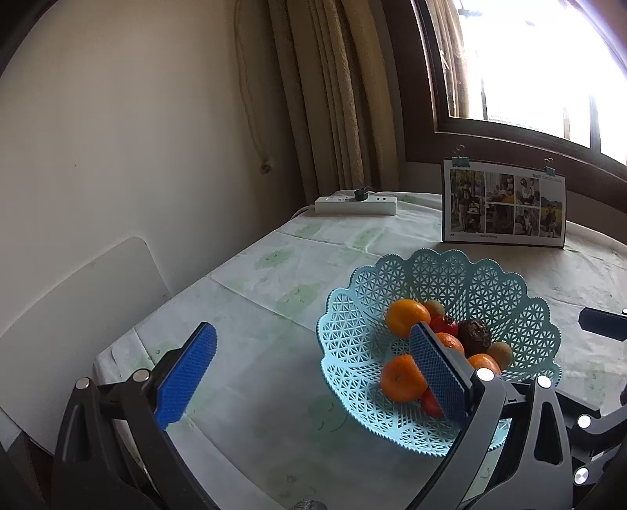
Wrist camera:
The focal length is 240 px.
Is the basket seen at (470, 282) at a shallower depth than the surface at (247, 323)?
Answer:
Yes
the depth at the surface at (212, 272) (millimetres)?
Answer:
386 mm
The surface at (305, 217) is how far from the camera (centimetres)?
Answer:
54.3 cm
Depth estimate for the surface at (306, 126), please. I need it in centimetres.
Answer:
76.6 cm
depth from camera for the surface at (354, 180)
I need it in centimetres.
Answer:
76.8 cm
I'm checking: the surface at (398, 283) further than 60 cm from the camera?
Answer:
No
